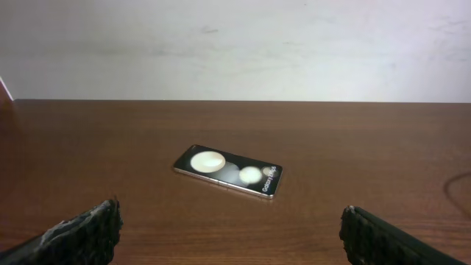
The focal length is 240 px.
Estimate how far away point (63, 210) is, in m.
0.315
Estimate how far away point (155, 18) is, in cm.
52.0
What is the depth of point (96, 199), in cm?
33.1
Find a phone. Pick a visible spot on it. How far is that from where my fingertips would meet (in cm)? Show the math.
Where the fingertips would meet: pixel (233, 217), depth ≈ 9.5 cm
Phone: pixel (244, 174), depth ≈ 37.1 cm
Forward = object depth - fingertip depth = 37.1 - 9.5 = 27.6 cm
Right of the fingertips ≈ 1.5 cm
Down from the fingertips ≈ 3.0 cm
Distance = √(forward² + right² + down²) = √(27.6² + 1.5² + 3.0²) = 27.8 cm
